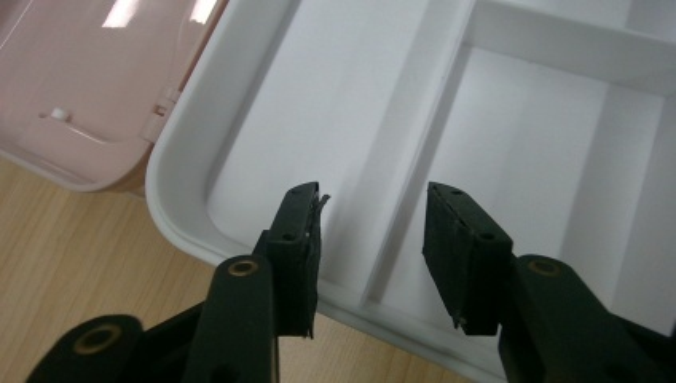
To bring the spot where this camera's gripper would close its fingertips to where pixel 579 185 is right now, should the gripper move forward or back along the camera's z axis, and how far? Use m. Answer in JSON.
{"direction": "forward", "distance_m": 0.047}

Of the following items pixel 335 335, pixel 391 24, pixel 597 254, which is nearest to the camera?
pixel 597 254

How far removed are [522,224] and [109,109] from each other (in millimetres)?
200

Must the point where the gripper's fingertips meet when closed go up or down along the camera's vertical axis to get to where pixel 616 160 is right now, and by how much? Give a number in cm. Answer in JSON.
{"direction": "up", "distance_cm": 2.2}

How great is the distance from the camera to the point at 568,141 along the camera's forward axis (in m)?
0.17

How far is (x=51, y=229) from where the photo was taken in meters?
0.25

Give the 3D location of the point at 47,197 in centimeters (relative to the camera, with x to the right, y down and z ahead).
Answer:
(-22.1, 0.4, 26.0)

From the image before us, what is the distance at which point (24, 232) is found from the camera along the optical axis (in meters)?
0.26

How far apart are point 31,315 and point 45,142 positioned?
0.541 ft

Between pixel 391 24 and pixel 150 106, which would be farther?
pixel 391 24

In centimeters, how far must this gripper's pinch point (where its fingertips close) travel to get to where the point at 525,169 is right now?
9.5

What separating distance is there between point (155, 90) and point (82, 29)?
0.06m

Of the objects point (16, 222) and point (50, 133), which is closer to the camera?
point (50, 133)

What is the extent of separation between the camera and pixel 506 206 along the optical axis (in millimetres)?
159

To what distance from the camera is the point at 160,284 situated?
0.774 feet

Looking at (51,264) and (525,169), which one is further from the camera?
(51,264)

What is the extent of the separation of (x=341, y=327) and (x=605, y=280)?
140 millimetres

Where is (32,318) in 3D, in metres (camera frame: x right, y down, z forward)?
(-0.215, 0.089, 0.241)

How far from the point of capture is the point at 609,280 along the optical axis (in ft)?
0.49

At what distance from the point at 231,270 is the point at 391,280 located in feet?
0.32

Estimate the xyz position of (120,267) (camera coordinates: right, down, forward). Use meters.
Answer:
(-0.153, 0.053, 0.242)

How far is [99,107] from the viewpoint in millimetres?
165

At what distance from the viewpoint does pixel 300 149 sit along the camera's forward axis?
6.62 inches

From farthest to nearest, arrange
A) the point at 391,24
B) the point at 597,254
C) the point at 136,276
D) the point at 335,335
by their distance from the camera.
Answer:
1. the point at 136,276
2. the point at 335,335
3. the point at 391,24
4. the point at 597,254

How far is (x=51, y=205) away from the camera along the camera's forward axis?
25.8cm

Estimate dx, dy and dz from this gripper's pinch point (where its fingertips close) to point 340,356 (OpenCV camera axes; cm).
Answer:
(-0.8, 9.5, 10.0)

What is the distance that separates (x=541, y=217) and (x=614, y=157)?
1.94 inches
